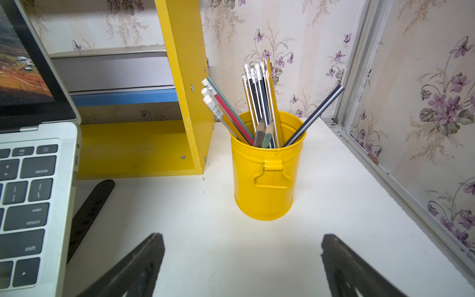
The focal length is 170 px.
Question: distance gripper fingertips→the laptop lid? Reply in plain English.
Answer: From the end effector fingertips to the laptop lid it is 19.5 centimeters.

